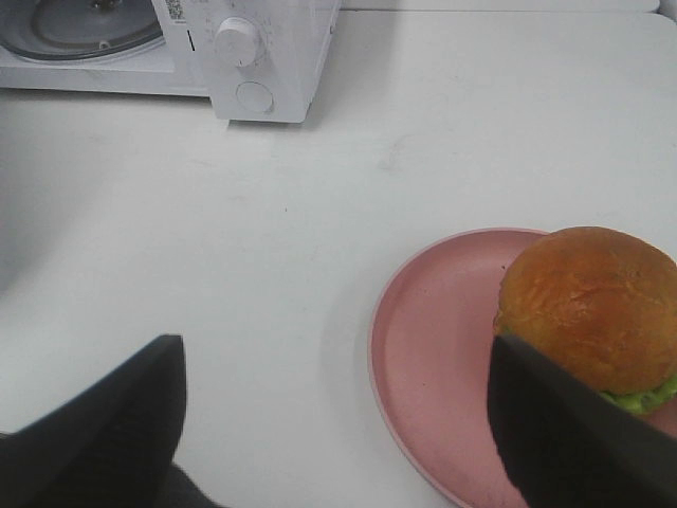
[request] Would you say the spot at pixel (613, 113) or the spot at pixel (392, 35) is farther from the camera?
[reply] spot at pixel (392, 35)
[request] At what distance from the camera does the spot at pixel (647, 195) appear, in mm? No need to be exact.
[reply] 460
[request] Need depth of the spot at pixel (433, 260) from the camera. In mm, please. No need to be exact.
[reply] 404
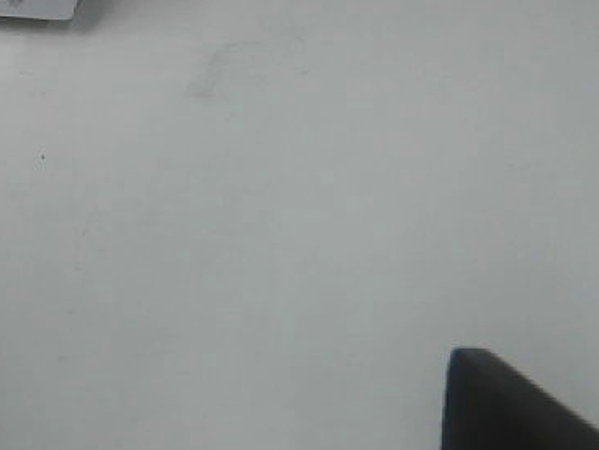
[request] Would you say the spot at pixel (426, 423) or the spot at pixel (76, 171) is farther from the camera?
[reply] spot at pixel (76, 171)
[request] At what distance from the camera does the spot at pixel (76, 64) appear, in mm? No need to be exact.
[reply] 501
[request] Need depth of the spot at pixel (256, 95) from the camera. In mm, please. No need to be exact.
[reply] 499
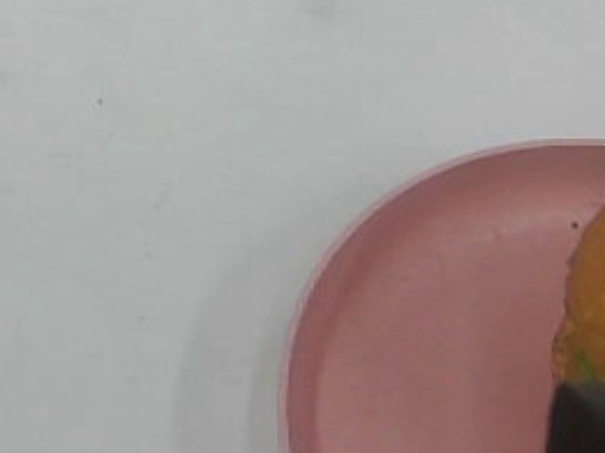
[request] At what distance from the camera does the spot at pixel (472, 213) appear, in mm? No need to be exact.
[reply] 416
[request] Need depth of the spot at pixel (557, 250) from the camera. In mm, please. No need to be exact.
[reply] 416
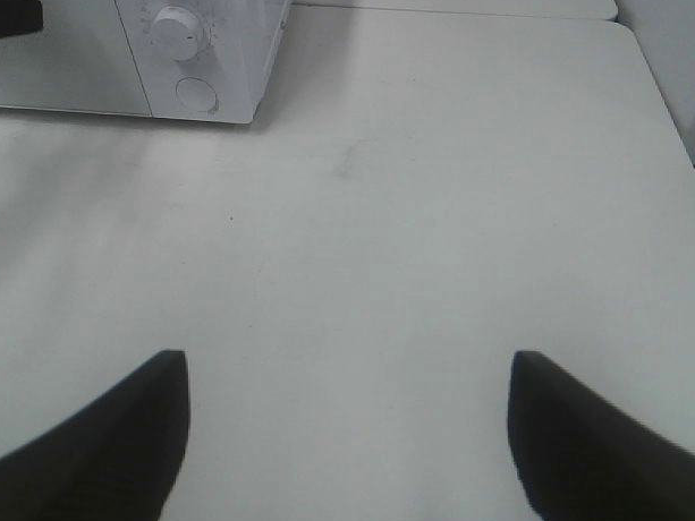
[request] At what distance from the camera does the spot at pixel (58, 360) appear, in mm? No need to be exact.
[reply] 391
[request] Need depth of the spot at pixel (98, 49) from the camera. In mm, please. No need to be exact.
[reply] 467
